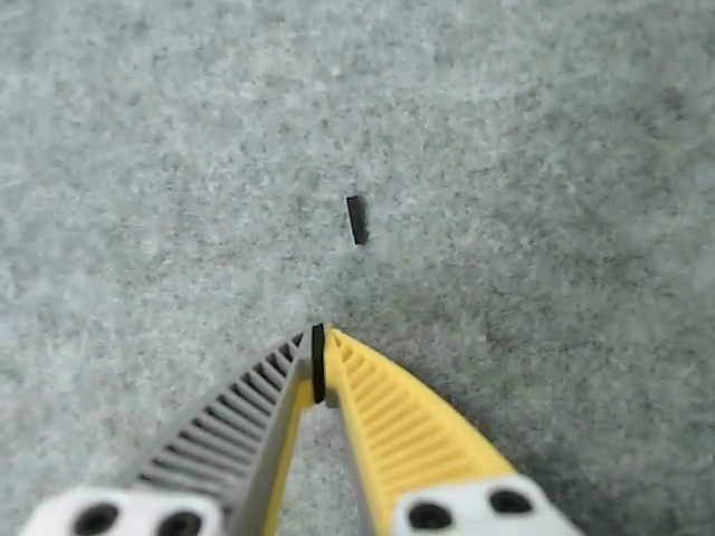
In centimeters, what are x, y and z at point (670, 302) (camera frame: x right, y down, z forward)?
(9.1, 0.9, 14.7)

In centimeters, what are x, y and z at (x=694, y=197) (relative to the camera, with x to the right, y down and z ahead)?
(9.8, -2.1, 14.8)

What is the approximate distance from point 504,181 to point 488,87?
0.029 meters

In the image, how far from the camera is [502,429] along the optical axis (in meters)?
0.149

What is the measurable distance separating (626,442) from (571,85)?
0.349 feet

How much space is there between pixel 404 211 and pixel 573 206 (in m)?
0.050

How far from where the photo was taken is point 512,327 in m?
0.150

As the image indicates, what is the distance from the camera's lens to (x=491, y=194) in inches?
5.98

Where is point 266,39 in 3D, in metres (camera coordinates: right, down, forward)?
(-0.029, -0.072, 0.159)

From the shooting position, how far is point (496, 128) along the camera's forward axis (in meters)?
0.153

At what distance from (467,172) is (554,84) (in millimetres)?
37

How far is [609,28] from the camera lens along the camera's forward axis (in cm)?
15.2

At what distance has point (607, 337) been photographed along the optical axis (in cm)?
14.8

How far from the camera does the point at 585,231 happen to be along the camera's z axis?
150 mm

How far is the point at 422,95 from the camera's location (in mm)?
155

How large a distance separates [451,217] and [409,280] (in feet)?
0.076

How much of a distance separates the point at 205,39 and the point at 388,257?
9.0cm

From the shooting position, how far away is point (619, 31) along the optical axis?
152 mm
